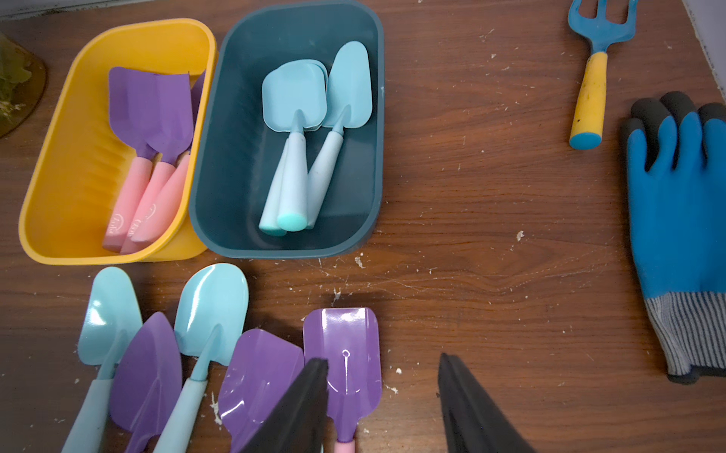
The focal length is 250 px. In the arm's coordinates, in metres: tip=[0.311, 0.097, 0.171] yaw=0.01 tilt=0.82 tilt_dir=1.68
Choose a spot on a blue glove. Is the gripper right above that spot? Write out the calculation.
Blue glove: at (674, 142)
Going straight down, the gripper lands at: (394, 347)
Gap right in the image: about 0.266 m
Gap up in the image: about 0.171 m
Image right, in the arm's axes = (cos(yaw), sin(yaw)) = (cos(0.01), sin(0.01)) = (1.000, 0.010)
Image up, in the arm's axes = (-sin(yaw), cos(yaw)) = (-0.010, 1.000)
Move = gap right * image right + gap up * image up = 0.266 * (1.000, 0.010) + 0.171 * (-0.010, 1.000) = (0.264, 0.174) m
Target = tip + move = (0.311, 0.097) + (0.264, 0.174) = (0.575, 0.271) m
Length of the move = sqrt(0.264^2 + 0.174^2) = 0.316 m
Lined up (within 0.02 m)? 0.316 >= 0.02, so no
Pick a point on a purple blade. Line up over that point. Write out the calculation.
Purple blade: at (268, 361)
Going straight down, the gripper lands at: (394, 347)
Gap right in the image: about -0.113 m
Gap up in the image: about -0.012 m
Image right, in the arm's axes = (cos(yaw), sin(yaw)) = (cos(0.01), sin(0.01)) = (1.000, 0.010)
Image up, in the arm's axes = (-sin(yaw), cos(yaw)) = (-0.010, 1.000)
Move = gap right * image right + gap up * image up = -0.113 * (1.000, 0.010) + (-0.012) * (-0.010, 1.000) = (-0.113, -0.013) m
Target = tip + move = (0.311, 0.097) + (-0.113, -0.013) = (0.198, 0.084) m
Length of the move = sqrt((-0.113)^2 + (-0.013)^2) = 0.114 m
Lined up before the move (within 0.02 m)? 0.114 >= 0.02, so no
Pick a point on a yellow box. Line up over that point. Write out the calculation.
Yellow box: at (84, 161)
Going straight down, the gripper lands at: (394, 347)
Gap right in the image: about -0.338 m
Gap up in the image: about 0.173 m
Image right, in the arm's axes = (cos(yaw), sin(yaw)) = (cos(0.01), sin(0.01)) = (1.000, 0.010)
Image up, in the arm's axes = (-sin(yaw), cos(yaw)) = (-0.010, 1.000)
Move = gap right * image right + gap up * image up = -0.338 * (1.000, 0.010) + 0.173 * (-0.010, 1.000) = (-0.340, 0.170) m
Target = tip + move = (0.311, 0.097) + (-0.340, 0.170) = (-0.029, 0.267) m
Length of the move = sqrt((-0.340)^2 + 0.170^2) = 0.380 m
Lined up before the move (within 0.02 m)? 0.380 >= 0.02, so no
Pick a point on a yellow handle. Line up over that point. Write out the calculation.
Yellow handle: at (586, 136)
Going straight down, the gripper lands at: (394, 347)
Gap right in the image: about 0.195 m
Gap up in the image: about 0.186 m
Image right, in the arm's axes = (cos(yaw), sin(yaw)) = (cos(0.01), sin(0.01)) = (1.000, 0.010)
Image up, in the arm's axes = (-sin(yaw), cos(yaw)) = (-0.010, 1.000)
Move = gap right * image right + gap up * image up = 0.195 * (1.000, 0.010) + 0.186 * (-0.010, 1.000) = (0.193, 0.188) m
Target = tip + move = (0.311, 0.097) + (0.193, 0.188) = (0.504, 0.285) m
Length of the move = sqrt(0.193^2 + 0.188^2) = 0.269 m
Lined up before the move (within 0.02 m)? 0.269 >= 0.02, so no
